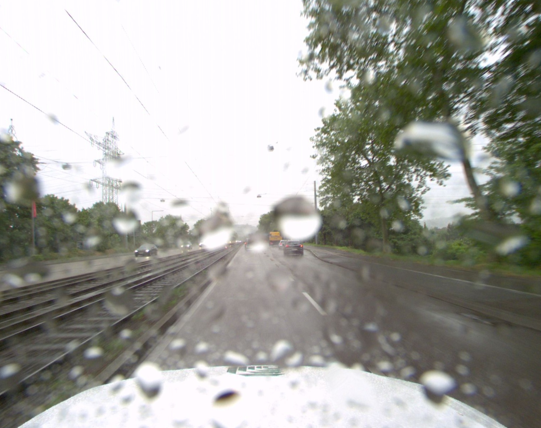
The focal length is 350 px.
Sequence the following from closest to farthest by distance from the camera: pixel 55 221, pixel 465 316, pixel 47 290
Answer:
pixel 465 316 → pixel 47 290 → pixel 55 221

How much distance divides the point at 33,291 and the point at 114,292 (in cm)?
338

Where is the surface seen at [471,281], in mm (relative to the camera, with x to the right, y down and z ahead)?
(6048, 2022, 10725)

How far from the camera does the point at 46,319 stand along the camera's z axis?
23.9ft

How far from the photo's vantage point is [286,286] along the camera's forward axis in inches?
460

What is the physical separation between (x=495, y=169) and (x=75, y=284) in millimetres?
35132

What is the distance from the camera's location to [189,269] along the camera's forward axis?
21823mm

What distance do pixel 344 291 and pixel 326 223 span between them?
117ft

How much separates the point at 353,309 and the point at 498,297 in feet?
11.0

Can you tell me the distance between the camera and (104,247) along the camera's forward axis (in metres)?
49.0

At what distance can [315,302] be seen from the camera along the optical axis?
344 inches

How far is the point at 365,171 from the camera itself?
2225 cm

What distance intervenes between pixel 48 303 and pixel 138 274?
9496 millimetres

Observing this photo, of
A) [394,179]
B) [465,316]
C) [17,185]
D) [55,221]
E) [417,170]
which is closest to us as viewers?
[465,316]

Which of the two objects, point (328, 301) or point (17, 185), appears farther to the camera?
point (17, 185)

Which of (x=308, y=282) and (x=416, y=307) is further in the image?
(x=308, y=282)

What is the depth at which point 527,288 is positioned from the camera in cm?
885

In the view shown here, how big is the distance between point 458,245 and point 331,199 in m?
35.7

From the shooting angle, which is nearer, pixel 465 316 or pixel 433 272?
pixel 465 316

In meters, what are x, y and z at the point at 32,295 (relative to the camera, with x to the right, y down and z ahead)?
(-8.36, 2.81, 11.49)

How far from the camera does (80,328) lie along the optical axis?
693cm

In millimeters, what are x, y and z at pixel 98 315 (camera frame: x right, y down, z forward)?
(-4222, 2442, 8116)

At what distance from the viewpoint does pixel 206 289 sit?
10.8m
